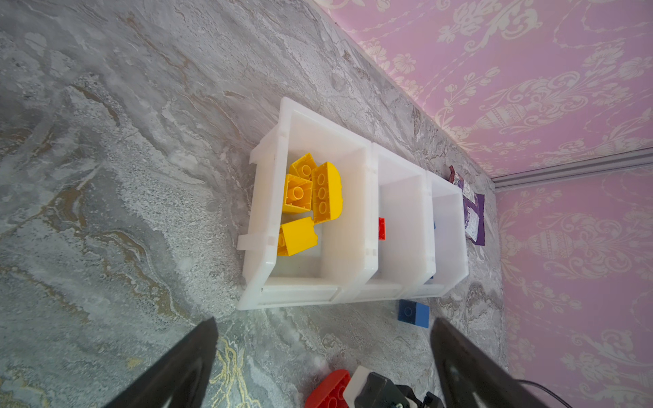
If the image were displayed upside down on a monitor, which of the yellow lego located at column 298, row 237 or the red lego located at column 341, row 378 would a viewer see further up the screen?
the red lego

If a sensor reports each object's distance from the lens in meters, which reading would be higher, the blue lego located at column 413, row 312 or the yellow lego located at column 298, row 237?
the blue lego

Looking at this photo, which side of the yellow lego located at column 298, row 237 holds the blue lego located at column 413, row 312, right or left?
right

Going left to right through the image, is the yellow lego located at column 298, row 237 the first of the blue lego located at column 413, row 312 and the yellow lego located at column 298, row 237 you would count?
yes

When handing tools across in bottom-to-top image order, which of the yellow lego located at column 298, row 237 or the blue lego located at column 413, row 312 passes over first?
the blue lego

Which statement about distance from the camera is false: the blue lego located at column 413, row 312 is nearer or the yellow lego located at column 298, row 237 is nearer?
the blue lego is nearer

